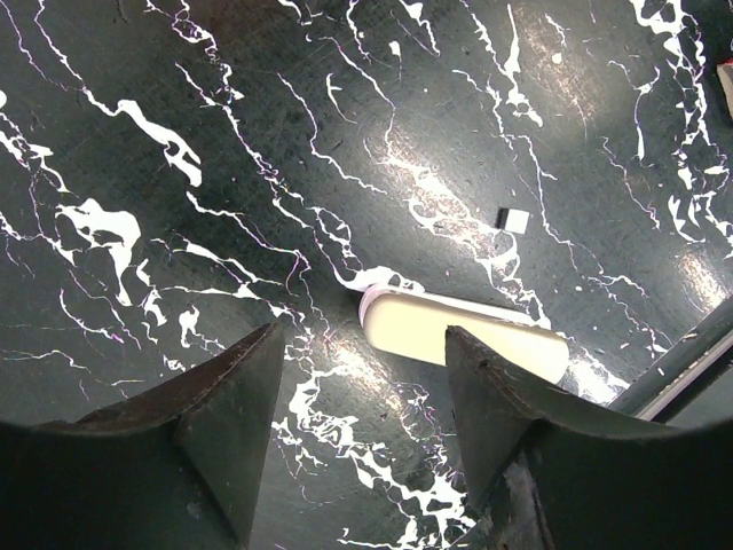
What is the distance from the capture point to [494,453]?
9.5 cm

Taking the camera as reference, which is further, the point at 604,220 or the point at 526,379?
the point at 604,220

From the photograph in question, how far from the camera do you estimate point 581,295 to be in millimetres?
276

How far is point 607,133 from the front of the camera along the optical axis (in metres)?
0.256

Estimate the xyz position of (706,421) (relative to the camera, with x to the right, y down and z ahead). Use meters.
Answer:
(0.238, 0.100, 0.310)

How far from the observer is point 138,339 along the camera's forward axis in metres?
0.239

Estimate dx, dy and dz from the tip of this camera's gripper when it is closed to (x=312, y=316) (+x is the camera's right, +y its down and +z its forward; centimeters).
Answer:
(-3.0, 0.2, 10.3)

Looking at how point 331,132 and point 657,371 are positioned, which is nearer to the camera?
point 331,132

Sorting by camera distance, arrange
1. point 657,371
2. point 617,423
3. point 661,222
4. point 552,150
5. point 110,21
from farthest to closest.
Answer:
point 657,371, point 661,222, point 552,150, point 110,21, point 617,423

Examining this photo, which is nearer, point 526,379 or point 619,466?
point 619,466

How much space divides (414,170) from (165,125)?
12.9cm

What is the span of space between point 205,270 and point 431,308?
0.395 ft

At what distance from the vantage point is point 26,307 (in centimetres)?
22.7

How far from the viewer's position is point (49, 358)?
23.4cm

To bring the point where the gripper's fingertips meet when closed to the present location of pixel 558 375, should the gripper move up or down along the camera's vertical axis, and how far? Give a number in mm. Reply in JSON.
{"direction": "down", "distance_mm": 29}

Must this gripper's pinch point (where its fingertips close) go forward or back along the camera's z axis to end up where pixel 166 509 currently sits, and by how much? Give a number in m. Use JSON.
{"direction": "back", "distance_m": 0.082}

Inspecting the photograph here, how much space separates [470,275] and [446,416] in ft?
0.296

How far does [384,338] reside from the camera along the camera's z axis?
22.0cm

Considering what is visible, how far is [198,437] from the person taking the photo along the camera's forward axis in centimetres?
7.9

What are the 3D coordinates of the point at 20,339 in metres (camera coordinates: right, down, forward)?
(-0.181, 0.032, 0.230)

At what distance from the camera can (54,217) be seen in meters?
0.221

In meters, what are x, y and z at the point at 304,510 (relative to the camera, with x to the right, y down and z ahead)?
(-0.040, 0.144, 0.277)

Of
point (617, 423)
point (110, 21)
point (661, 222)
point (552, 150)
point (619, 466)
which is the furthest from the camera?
point (661, 222)

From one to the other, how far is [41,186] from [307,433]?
0.630ft

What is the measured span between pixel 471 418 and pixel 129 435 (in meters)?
0.084

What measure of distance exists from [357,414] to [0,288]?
20.1cm

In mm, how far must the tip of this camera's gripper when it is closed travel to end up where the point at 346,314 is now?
106
